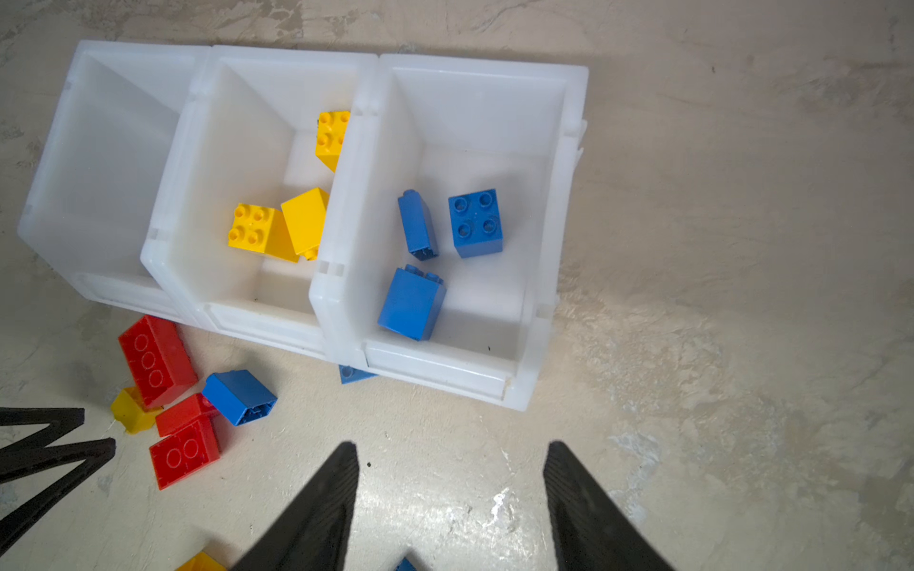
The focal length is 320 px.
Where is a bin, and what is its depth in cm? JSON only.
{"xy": [435, 368], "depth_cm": 20.0}
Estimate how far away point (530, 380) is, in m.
0.18
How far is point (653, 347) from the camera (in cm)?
21.8
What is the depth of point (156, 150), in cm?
29.2
